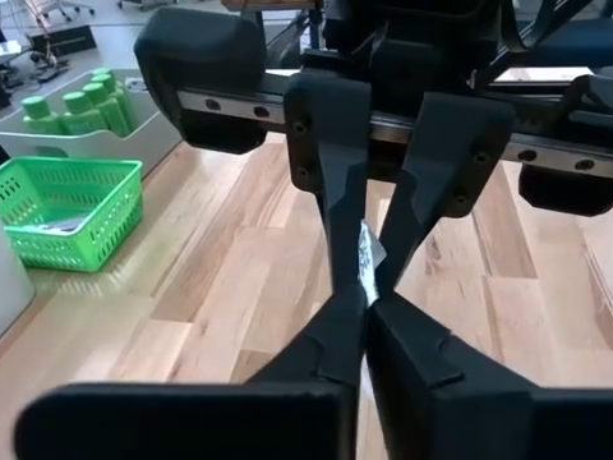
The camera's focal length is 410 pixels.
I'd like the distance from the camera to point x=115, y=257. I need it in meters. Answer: 0.392
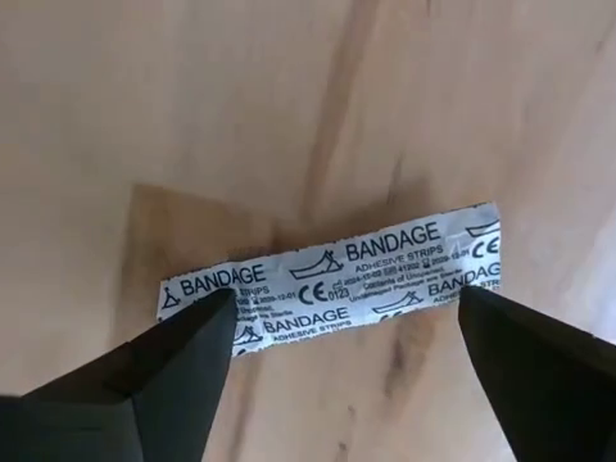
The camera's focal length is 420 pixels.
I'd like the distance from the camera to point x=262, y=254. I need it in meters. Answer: 0.106
